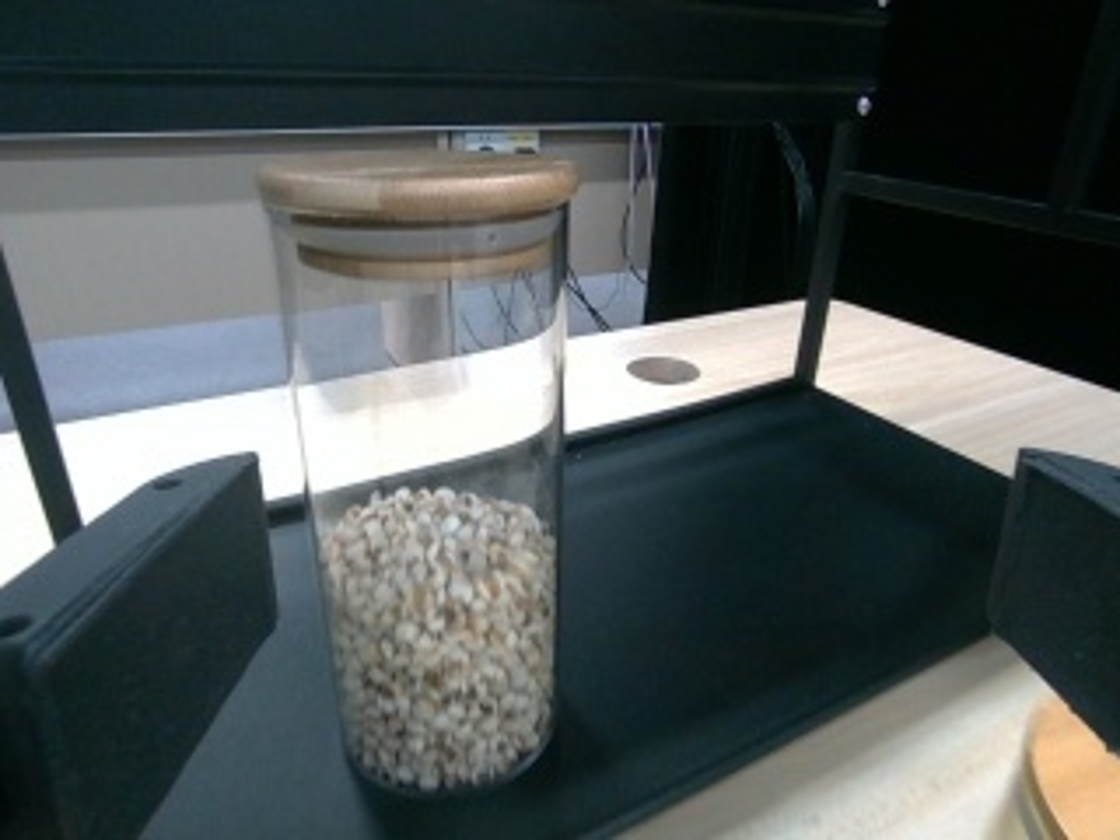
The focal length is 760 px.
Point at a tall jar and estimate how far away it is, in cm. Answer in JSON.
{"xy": [418, 236], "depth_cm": 15.5}
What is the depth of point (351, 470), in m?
0.178
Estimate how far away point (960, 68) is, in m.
0.949
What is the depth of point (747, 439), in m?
0.447
